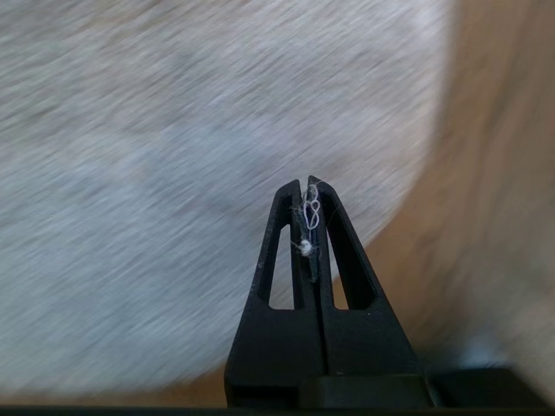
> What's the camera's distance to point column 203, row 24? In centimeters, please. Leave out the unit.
18.3
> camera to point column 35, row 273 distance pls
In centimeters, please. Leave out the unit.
22.0
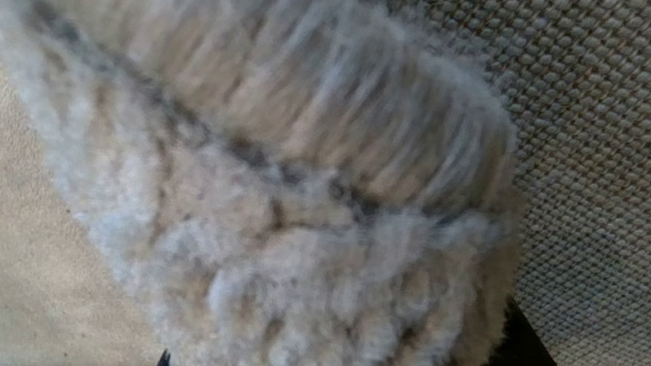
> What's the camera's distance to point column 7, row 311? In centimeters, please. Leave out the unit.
59.4
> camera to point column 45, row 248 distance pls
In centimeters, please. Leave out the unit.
48.2
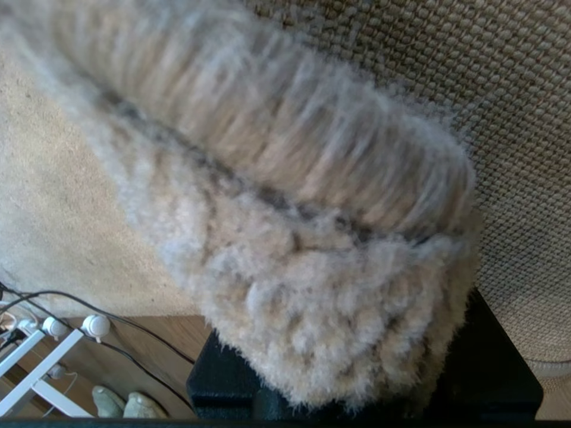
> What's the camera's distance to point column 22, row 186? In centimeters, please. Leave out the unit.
59.6
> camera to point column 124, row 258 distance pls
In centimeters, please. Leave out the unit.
60.8
